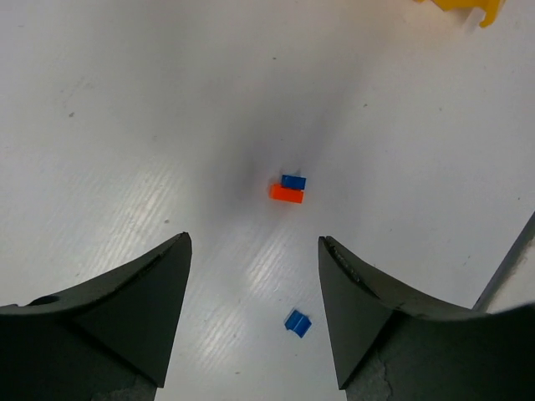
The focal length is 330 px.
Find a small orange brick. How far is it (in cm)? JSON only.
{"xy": [279, 192], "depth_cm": 25.0}
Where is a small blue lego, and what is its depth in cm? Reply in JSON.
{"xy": [298, 322], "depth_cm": 27.3}
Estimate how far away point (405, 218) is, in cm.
28.1
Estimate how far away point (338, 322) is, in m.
0.110
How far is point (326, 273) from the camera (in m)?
0.135
